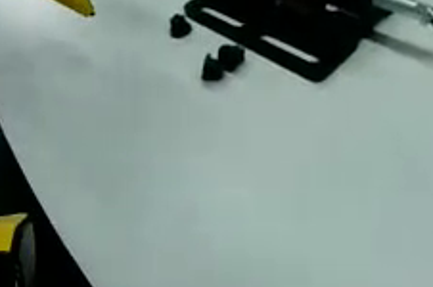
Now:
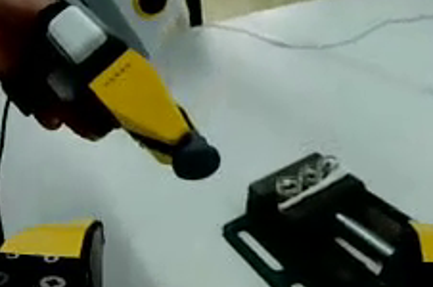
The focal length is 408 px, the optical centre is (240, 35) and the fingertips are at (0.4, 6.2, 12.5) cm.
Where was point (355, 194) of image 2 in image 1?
out of view
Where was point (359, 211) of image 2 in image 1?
out of view
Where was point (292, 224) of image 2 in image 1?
out of view
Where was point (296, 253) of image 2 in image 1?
[255, 6]
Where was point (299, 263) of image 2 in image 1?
[261, 16]
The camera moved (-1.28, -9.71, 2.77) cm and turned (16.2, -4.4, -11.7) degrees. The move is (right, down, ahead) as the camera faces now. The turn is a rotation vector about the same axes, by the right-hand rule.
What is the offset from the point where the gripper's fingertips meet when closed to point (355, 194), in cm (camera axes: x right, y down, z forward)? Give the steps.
Match in image 1: out of view, so can't triangulate
Depth by eye ≈ 31.1 cm
Right of the camera ≈ 9.5 cm
Down from the camera ≈ 13.2 cm
Offset = (right, down, depth) − fingertips = (9.5, 13.2, 31.1) − (0.4, 6.2, 12.5) = (9.1, 7.0, 18.6) cm
Between the fingers? no
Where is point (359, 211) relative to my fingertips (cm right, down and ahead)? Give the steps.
Match in image 1: out of view, so can't triangulate
Depth by eye ≈ 30.2 cm
Right of the camera ≈ 9.7 cm
Down from the camera ≈ 14.4 cm
Offset = (right, down, depth) − fingertips = (9.7, 14.4, 30.2) − (0.4, 6.2, 12.5) = (9.3, 8.2, 17.7) cm
Between the fingers? no
